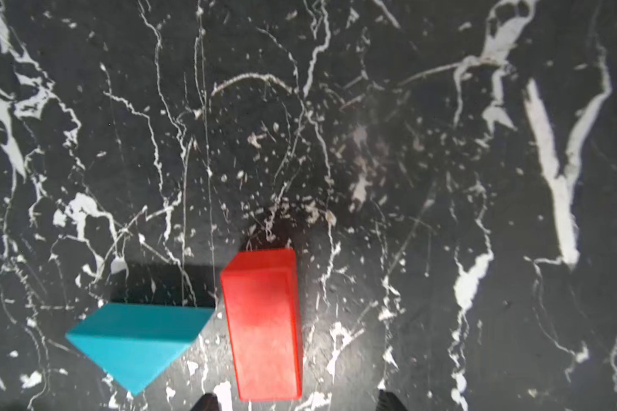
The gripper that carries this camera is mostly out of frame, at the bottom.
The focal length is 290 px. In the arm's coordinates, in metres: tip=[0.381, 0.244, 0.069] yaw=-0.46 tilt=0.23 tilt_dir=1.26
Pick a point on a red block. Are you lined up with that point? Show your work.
Red block: pixel (264, 326)
Where the gripper would land: (315, 323)
Gap right in the image ≈ -0.022 m
Gap up in the image ≈ 0.013 m
Image right, in the arm's axes = (cos(yaw), sin(yaw)) = (cos(-0.46), sin(-0.46)) = (0.896, -0.444)
Image up, in the arm's axes = (-sin(yaw), cos(yaw)) = (0.444, 0.896)
Move = gap right × image right + gap up × image up = -0.022 × (0.896, -0.444) + 0.013 × (0.444, 0.896) = (-0.014, 0.021) m
Target = tip + move = (0.381, 0.244) + (-0.014, 0.021) = (0.367, 0.265) m
Distance to move = √((-0.014)² + 0.021²) = 0.025 m
Lined up (within 0.02 m)? 0.025 ≥ 0.02, so no
